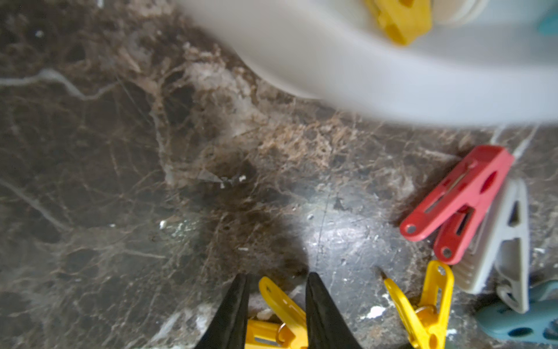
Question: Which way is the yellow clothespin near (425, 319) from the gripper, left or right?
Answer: Right for the yellow clothespin near (425, 319).

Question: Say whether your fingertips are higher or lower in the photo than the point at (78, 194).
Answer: The fingertips are lower in the photo.

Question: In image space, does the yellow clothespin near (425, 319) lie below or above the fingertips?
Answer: The yellow clothespin near (425, 319) appears below the fingertips in the image.

